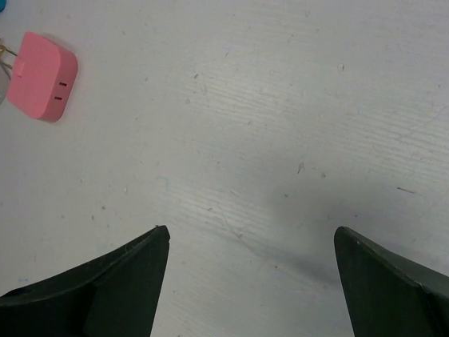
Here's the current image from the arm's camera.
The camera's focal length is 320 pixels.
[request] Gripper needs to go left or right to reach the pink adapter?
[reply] left
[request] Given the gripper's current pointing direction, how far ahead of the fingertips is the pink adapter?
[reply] 163 millimeters
